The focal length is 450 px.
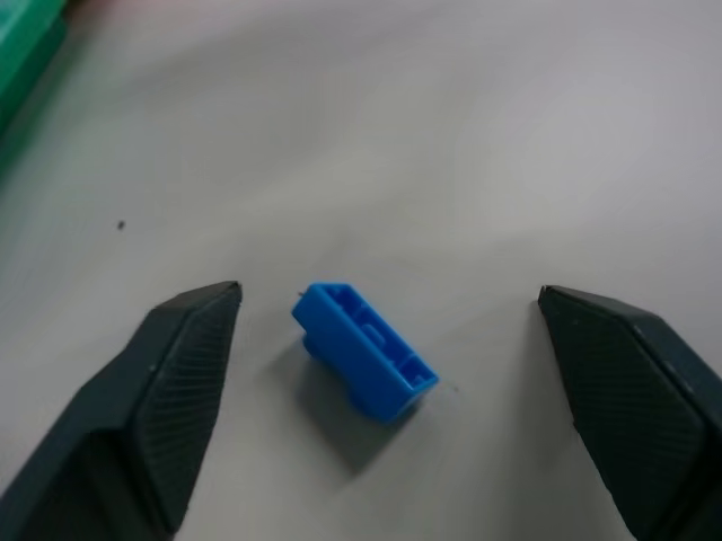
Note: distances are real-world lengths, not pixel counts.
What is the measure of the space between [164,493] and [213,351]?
0.03m

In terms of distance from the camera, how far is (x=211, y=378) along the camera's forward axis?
0.08 metres

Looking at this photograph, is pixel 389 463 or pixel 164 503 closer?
pixel 164 503

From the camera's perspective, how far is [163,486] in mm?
62

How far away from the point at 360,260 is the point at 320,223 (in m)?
0.02

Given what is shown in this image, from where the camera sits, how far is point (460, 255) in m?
0.12

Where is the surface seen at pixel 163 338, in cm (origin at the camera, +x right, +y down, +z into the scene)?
(-3.0, 1.0, 6.6)

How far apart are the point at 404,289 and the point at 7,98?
0.632ft

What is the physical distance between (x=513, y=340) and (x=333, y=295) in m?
0.04

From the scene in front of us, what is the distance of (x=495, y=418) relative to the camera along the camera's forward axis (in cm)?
9.9

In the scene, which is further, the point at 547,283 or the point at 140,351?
the point at 547,283

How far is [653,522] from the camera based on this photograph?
6.4 cm

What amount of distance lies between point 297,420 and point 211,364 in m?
0.03

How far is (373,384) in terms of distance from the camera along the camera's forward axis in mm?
98

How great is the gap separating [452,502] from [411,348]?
0.03 m

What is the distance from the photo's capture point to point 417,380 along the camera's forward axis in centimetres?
9.9

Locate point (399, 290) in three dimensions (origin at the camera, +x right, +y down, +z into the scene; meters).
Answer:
(0.010, 0.005, 0.117)

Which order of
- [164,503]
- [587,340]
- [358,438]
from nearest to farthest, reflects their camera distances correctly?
1. [164,503]
2. [587,340]
3. [358,438]

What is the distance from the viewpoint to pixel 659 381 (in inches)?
2.45

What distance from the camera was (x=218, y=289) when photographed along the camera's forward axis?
96 mm

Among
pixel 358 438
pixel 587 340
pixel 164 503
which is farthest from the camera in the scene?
pixel 358 438

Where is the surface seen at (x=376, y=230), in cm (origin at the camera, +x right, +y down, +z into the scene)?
(0.5, -1.2, 12.8)

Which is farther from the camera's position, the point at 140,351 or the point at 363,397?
the point at 363,397
